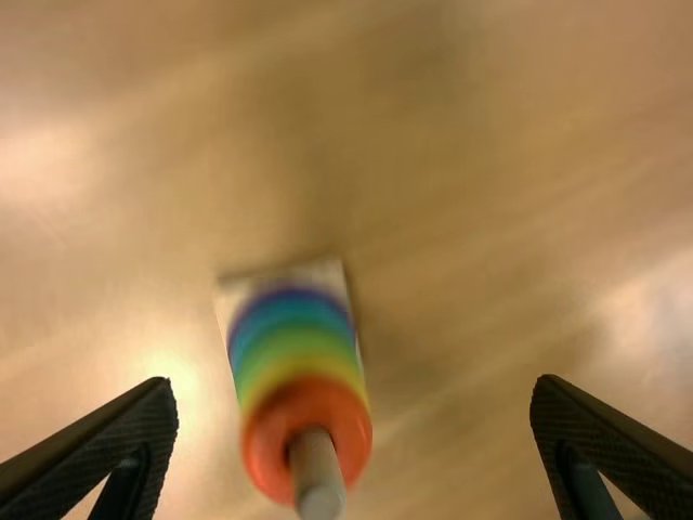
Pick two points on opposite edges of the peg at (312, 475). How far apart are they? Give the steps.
Real size ~ 1.4 cm
Endpoints: (292, 478), (340, 471)
Size in the image = sqrt((340 - 292)**2 + (478 - 471)**2) = 49 px
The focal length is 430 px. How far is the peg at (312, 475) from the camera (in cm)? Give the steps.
Distance from the camera = focal length * real size / size in the image = 430 * 1.4 / 49 = 12.3 cm
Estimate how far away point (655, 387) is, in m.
0.36
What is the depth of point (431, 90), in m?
0.30
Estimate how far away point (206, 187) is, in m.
0.28
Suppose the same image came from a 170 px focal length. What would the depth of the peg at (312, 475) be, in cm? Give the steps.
Distance from the camera = focal length * real size / size in the image = 170 * 1.4 / 49 = 4.9 cm
